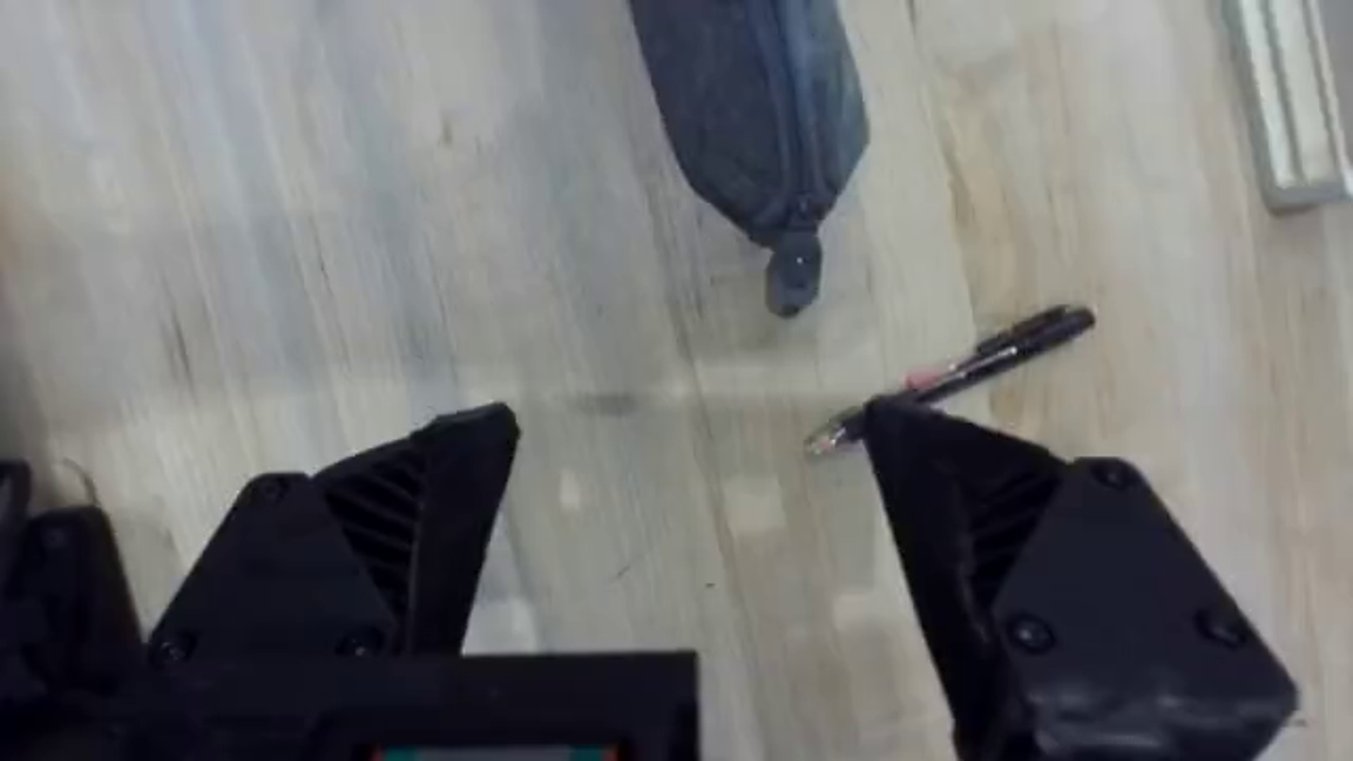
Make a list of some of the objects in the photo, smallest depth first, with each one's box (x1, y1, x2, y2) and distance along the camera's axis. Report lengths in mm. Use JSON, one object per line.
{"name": "dark blue pencil case", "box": [630, 0, 869, 317], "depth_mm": 260}
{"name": "black pen", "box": [805, 304, 1095, 454], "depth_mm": 348}

